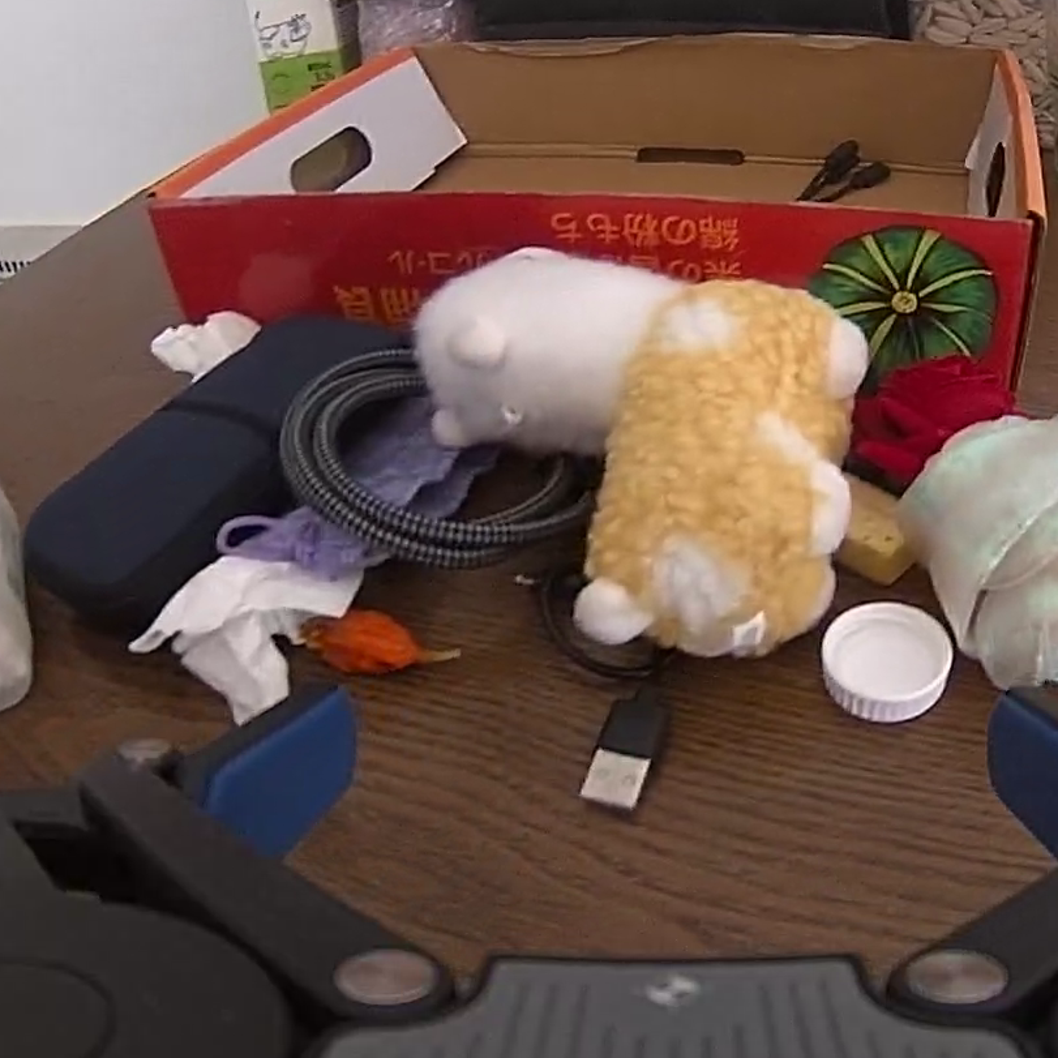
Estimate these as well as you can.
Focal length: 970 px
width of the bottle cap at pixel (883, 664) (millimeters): 31
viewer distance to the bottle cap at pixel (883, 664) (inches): 9
